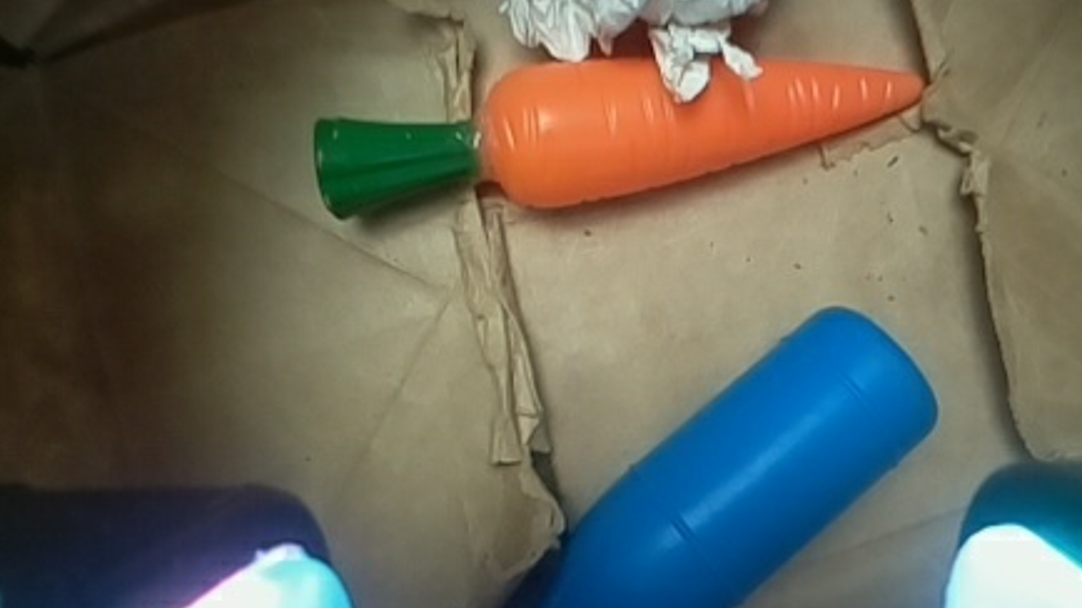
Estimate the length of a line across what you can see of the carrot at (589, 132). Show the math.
True size ≈ 12.3 cm
Edges: (316, 156), (907, 105)
Size in the image = √((907 - 316)² + (156 - 105)²) = 593 px
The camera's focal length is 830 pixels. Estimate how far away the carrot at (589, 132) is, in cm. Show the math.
Depth = focal length · true size / size in the image = 830 · 12.3 / 593 = 17.2 cm
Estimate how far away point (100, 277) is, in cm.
17.3
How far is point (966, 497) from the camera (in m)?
0.180
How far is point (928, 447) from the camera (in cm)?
18.1
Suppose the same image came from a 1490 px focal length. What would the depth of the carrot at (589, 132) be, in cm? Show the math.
Depth = focal length · true size / size in the image = 1490 · 12.3 / 593 = 30.9 cm
